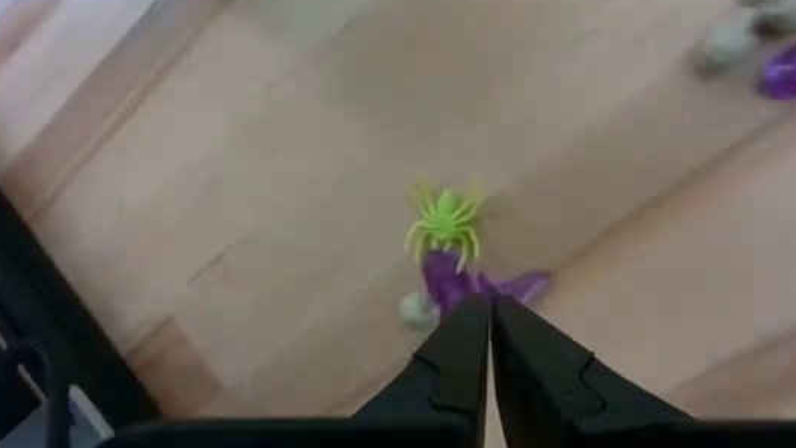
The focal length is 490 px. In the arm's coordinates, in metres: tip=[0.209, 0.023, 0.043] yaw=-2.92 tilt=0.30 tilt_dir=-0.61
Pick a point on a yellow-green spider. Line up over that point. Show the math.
Yellow-green spider: at (445, 231)
Going straight down, the gripper lands at: (510, 264)
Offset right in the picture ≈ -0.022 m
Offset up in the picture ≈ 0.011 m
Picture right, in the arm's axes = (cos(yaw), sin(yaw)) = (cos(-2.92), sin(-2.92)) = (-0.976, -0.220)
Picture up, in the arm's axes = (-sin(yaw), cos(yaw)) = (0.220, -0.976)
Move = offset right × picture right + offset up × picture up = -0.022 × (-0.976, -0.220) + 0.011 × (0.220, -0.976) = (0.024, -0.006) m
New position = tip + move = (0.209, 0.023) + (0.024, -0.006) = (0.233, 0.017) m
Distance to move = √(0.024² + (-0.006)²) = 0.025 m
Lined up to begin with (within 0.02 m)? 0.025 ≥ 0.02, so no
